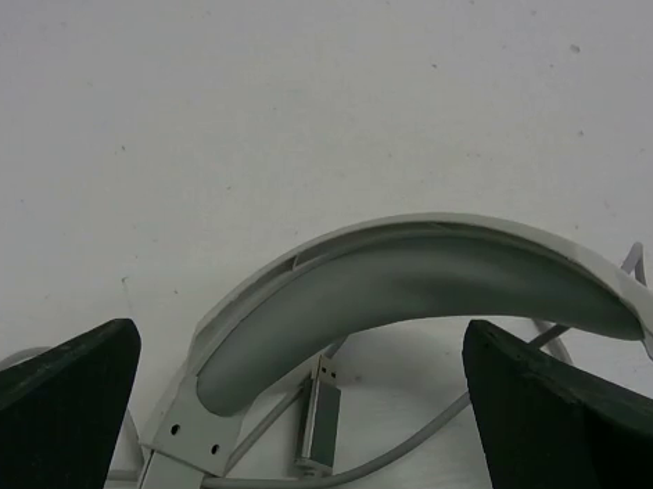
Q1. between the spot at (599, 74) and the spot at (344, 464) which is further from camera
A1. The spot at (599, 74)

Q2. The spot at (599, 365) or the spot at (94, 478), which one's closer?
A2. The spot at (94, 478)

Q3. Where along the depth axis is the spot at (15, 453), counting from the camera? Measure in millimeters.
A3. 90 mm

